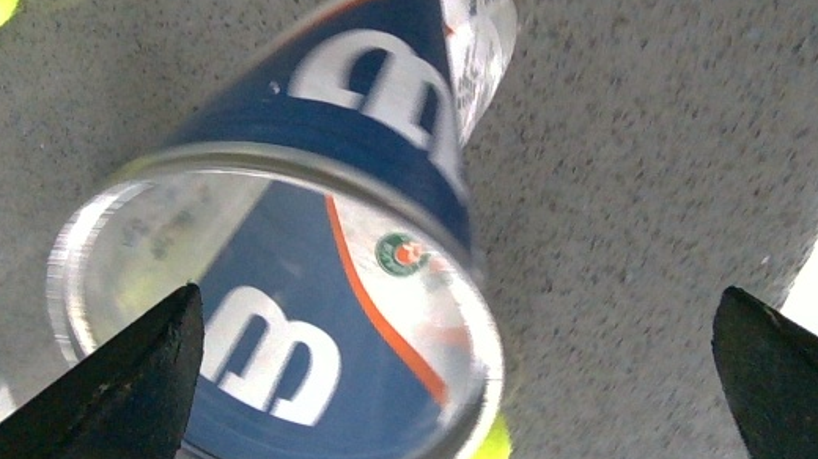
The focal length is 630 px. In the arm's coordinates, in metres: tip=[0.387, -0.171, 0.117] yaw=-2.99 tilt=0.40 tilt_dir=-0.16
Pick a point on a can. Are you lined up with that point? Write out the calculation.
Can: at (288, 148)
Going straight down, the gripper lands at: (581, 66)
Gap right in the picture: about -0.024 m
Gap up in the picture: about 0.027 m, ignoring height (the point only appears below the landing spot because of the viewpoint)
Picture right, in the arm's axes = (cos(yaw), sin(yaw)) = (cos(-2.99), sin(-2.99)) = (-0.989, -0.151)
Picture up, in the arm's axes = (-sin(yaw), cos(yaw)) = (0.151, -0.989)
Move = gap right * picture right + gap up * picture up = -0.024 * (-0.989, -0.151) + 0.027 * (0.151, -0.989) = (0.028, -0.023) m
New position = tip + move = (0.387, -0.171) + (0.028, -0.023) = (0.415, -0.194) m
Length of the move = sqrt(0.028^2 + (-0.023)^2) = 0.036 m
Lined up (within 0.02 m)? 0.036 >= 0.02, so no
